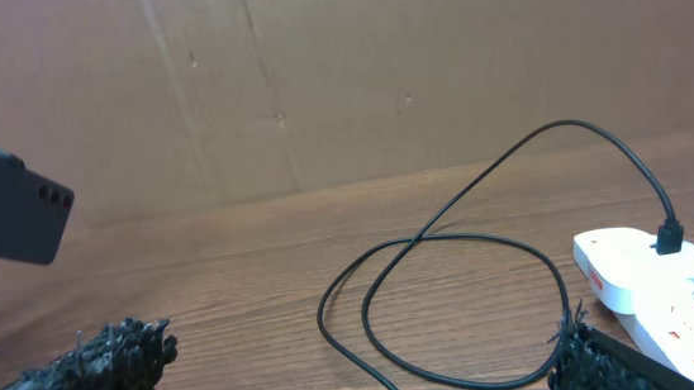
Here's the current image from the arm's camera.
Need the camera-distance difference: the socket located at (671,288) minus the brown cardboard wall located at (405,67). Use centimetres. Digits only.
-30.9

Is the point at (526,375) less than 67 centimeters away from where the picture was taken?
Yep

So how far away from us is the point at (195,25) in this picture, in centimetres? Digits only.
57.9

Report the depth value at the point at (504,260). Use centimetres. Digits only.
40.0

